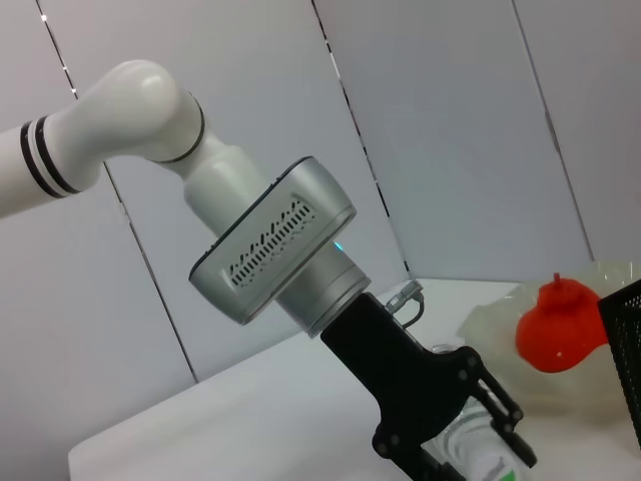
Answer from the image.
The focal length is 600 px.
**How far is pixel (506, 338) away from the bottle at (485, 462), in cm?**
I'd say 21.1 cm.

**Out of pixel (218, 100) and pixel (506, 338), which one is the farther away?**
That's pixel (218, 100).

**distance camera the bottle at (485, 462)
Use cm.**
That's 39.4 cm.

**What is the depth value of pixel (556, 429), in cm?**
46.0 cm from the camera.

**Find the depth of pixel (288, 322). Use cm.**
It's about 101.0 cm away.

